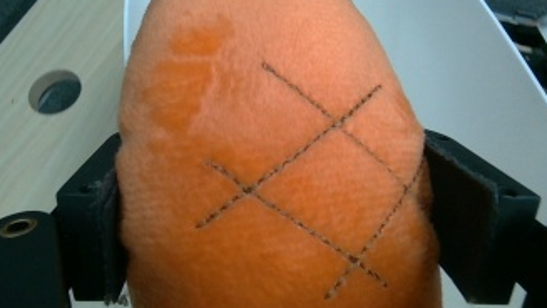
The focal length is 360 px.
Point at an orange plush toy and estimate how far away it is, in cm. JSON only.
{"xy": [276, 231], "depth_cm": 6.3}
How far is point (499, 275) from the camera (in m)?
0.07
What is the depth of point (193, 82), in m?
0.07
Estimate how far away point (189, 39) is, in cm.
6.8
